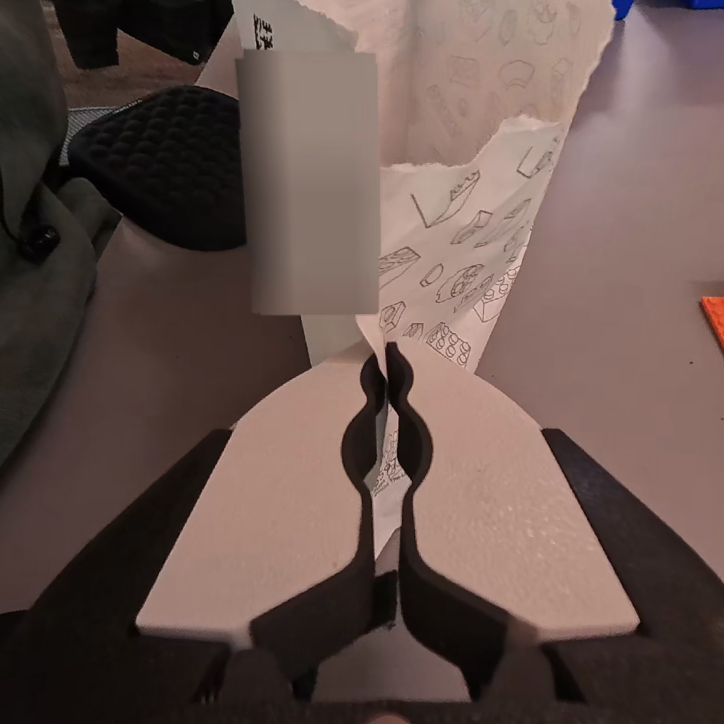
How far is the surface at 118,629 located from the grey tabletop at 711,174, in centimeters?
43.8 centimeters
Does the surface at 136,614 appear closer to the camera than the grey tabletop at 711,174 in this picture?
yes
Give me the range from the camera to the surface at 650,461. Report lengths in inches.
8.9 inches
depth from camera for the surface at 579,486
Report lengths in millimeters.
81 millimeters
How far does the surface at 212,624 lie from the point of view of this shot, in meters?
0.064 meters
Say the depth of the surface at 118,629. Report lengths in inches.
2.5 inches
